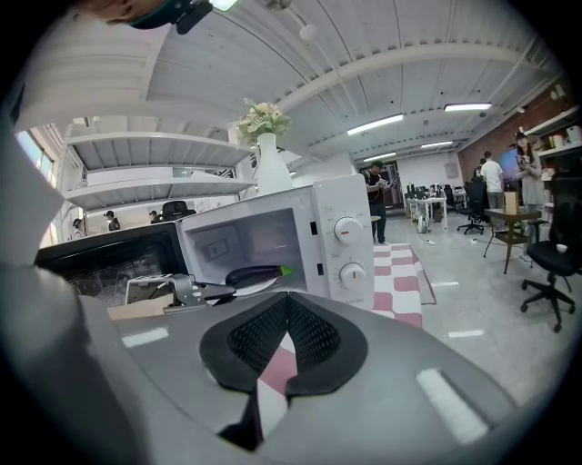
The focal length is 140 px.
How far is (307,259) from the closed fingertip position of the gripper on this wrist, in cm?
15.0

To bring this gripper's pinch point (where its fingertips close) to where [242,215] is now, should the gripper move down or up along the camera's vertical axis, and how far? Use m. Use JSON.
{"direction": "up", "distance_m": 0.075}

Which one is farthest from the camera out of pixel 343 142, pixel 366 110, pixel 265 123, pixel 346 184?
pixel 343 142

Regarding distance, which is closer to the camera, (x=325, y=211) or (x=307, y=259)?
(x=325, y=211)

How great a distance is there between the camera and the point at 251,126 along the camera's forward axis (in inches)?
12.94

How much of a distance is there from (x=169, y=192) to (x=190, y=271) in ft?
4.337

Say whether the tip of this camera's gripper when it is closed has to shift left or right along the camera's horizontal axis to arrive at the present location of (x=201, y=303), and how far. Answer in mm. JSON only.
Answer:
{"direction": "left", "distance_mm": 124}

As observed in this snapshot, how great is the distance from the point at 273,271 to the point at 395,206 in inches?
239.84

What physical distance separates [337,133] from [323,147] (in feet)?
2.112

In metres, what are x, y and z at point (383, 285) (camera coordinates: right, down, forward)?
(0.236, 0.148, 0.291)

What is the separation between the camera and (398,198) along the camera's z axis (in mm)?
4516

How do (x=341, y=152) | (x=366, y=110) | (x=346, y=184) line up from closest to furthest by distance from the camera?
(x=346, y=184), (x=366, y=110), (x=341, y=152)

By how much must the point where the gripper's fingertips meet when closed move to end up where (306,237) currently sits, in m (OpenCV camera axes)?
(0.038, -0.034, 0.138)

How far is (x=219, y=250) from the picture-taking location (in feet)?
1.502

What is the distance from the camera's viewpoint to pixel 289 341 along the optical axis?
0.198 metres

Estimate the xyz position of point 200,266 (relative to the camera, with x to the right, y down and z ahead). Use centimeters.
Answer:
(-23.9, 10.7, 32.6)

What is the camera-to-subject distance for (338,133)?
3.274 metres

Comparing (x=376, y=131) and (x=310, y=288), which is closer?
(x=310, y=288)

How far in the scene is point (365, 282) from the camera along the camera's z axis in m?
0.204

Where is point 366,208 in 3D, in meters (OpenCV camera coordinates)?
(0.114, -0.028, 0.189)

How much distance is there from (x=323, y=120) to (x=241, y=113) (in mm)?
1776

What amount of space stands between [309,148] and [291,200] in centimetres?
444.1

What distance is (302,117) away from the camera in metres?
2.449

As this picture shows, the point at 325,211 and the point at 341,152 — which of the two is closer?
the point at 325,211

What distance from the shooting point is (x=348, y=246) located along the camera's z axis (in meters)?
0.202

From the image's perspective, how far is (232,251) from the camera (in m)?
0.515

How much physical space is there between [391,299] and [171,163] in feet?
7.076
